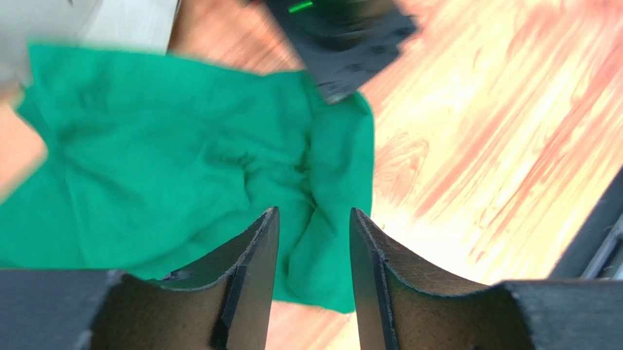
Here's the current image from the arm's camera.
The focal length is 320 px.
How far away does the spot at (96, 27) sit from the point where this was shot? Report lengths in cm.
30.8 centimetres.
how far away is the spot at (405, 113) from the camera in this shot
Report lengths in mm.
329 millimetres.
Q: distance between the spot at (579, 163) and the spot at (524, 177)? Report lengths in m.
0.062 metres.
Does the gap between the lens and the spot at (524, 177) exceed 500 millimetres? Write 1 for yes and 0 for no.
0
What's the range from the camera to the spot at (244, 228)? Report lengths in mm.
291 millimetres.
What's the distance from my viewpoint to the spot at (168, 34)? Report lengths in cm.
30.9 centimetres.
